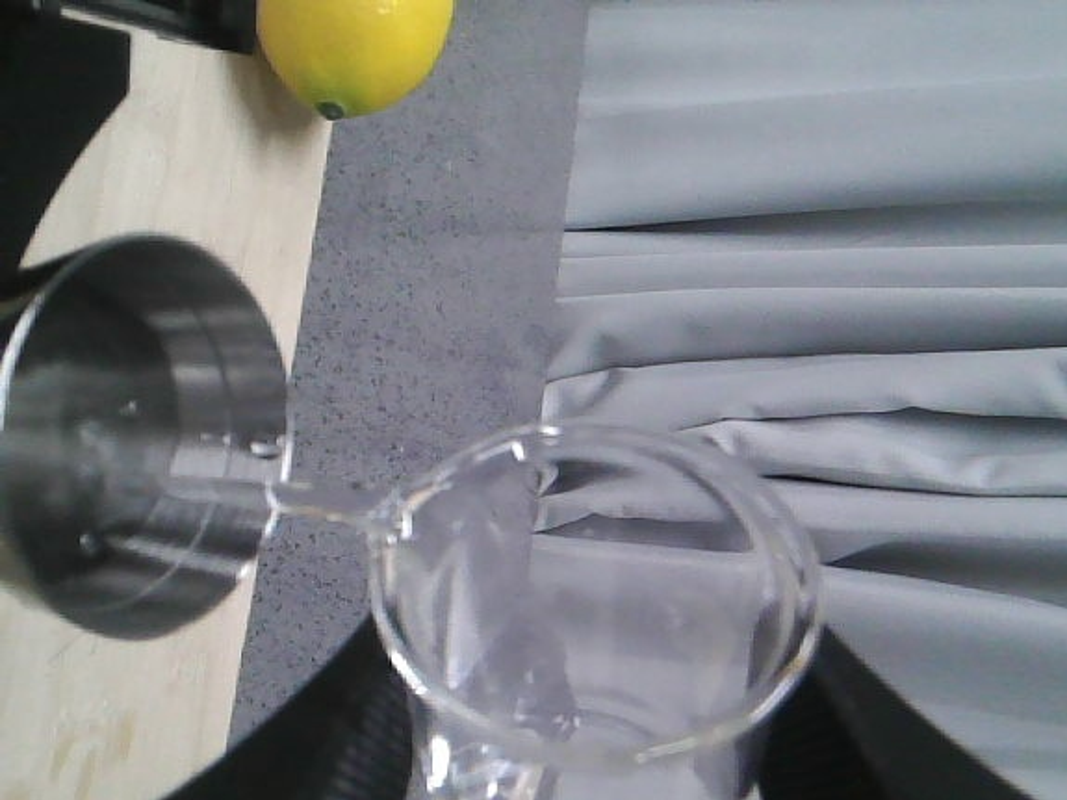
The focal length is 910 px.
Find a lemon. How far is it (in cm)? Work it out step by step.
Location: (347, 56)
Endpoints: (269, 60), (435, 60)
Apparent span = 435 - 269 = 166 px
Actual span ≈ 5.1 cm
Depth = focal length * actual span / apparent span = 910 * 5.1 / 166 = 28.0 cm
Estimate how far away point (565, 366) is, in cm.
67.4
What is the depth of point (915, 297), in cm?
59.1
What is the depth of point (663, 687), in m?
0.138
